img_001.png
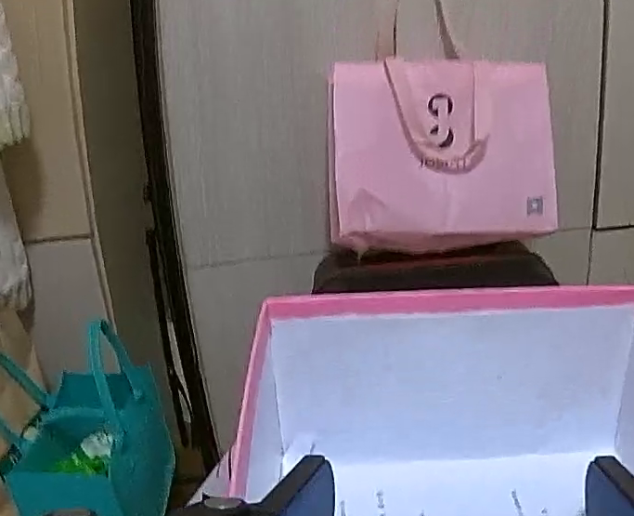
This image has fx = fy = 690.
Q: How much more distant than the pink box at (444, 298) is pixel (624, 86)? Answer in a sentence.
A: From the viewpoint, pixel (624, 86) is farther than the pink box at (444, 298) by approximately 71.6cm.
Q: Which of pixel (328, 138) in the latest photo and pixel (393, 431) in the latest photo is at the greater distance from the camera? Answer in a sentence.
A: As for pixel (328, 138) in the latest photo and pixel (393, 431) in the latest photo, the farther away is pixel (328, 138) in the latest photo.
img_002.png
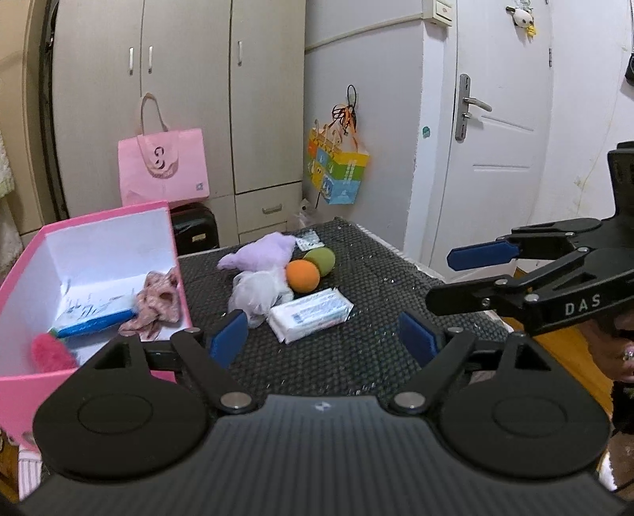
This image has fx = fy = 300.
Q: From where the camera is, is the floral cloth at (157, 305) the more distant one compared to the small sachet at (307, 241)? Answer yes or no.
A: no
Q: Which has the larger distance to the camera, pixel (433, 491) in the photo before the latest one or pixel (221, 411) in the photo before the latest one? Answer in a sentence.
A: Of pixel (433, 491) in the photo before the latest one and pixel (221, 411) in the photo before the latest one, the one with the larger depth is pixel (221, 411) in the photo before the latest one.
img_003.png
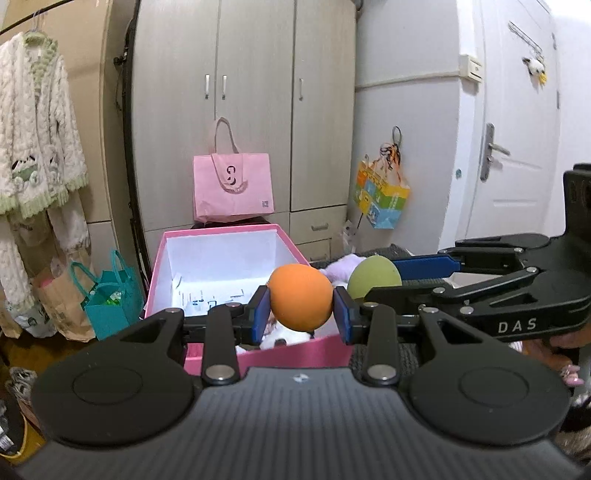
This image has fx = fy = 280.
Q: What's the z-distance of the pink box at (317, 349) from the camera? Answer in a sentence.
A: The distance between the lens and the pink box at (317, 349) is 23.5cm.
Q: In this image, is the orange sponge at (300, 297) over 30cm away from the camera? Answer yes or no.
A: no
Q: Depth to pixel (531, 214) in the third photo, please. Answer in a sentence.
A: The photo places pixel (531, 214) in the third photo at a depth of 108.2cm.
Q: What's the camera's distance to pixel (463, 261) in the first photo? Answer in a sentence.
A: The range from the camera to pixel (463, 261) in the first photo is 98.8cm.
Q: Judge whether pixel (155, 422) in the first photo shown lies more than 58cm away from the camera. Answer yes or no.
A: yes
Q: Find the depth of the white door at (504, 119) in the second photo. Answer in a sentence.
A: The depth of the white door at (504, 119) in the second photo is 91.1cm.
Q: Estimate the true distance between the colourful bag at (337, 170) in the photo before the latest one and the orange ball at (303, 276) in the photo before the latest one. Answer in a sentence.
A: Measured in 3D, the distance from the colourful bag at (337, 170) in the photo before the latest one to the orange ball at (303, 276) in the photo before the latest one is 65.9cm.
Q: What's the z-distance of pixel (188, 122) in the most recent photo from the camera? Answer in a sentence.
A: The distance from the camera to pixel (188, 122) in the most recent photo is 100.2cm.
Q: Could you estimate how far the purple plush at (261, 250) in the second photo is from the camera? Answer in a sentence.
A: The purple plush at (261, 250) in the second photo is at a depth of 40.8cm.
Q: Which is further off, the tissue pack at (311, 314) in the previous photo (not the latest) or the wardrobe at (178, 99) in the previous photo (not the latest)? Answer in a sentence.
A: Seen from the camera, of the tissue pack at (311, 314) in the previous photo (not the latest) and the wardrobe at (178, 99) in the previous photo (not the latest) the further one is the wardrobe.
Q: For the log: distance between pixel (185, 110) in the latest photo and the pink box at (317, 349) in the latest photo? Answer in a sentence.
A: The Euclidean distance from pixel (185, 110) in the latest photo to the pink box at (317, 349) in the latest photo measures 106.1cm.
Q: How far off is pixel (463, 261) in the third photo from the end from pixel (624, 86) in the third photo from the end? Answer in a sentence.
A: Taking depth into account, pixel (624, 86) in the third photo from the end and pixel (463, 261) in the third photo from the end are 42.8cm apart.
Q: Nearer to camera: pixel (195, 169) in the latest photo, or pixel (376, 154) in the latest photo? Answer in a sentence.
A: Of pixel (195, 169) in the latest photo and pixel (376, 154) in the latest photo, nearest the camera position is pixel (195, 169) in the latest photo.
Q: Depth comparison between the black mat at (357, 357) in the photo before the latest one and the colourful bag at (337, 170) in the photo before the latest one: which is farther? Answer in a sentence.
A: From the camera's viewpoint, the farther of the black mat at (357, 357) in the photo before the latest one and the colourful bag at (337, 170) in the photo before the latest one is the colourful bag.
